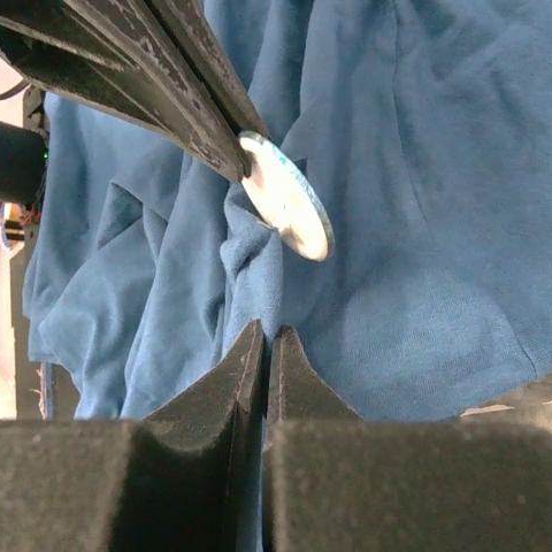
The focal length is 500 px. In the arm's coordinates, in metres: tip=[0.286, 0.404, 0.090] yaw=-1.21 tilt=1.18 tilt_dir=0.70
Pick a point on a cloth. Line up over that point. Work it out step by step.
Cloth: pixel (526, 140)
Where the gripper would land: (319, 339)
Gap right in the picture ≈ 0.059 m
Gap up in the picture ≈ 0.070 m
Picture right, in the arm's axes = (cos(yaw), sin(yaw)) = (cos(-1.21), sin(-1.21)) = (0.353, -0.936)
Picture up, in the arm's axes = (-sin(yaw), cos(yaw)) = (0.936, 0.353)
Move = gap right × picture right + gap up × picture up = 0.059 × (0.353, -0.936) + 0.070 × (0.936, 0.353) = (0.086, -0.031) m
Goal = tip + move = (0.286, 0.404) + (0.086, -0.031) = (0.372, 0.373) m
Distance to move = √(0.086² + (-0.031)²) = 0.091 m
Lined up before moving (within 0.02 m)? 0.091 ≥ 0.02, so no
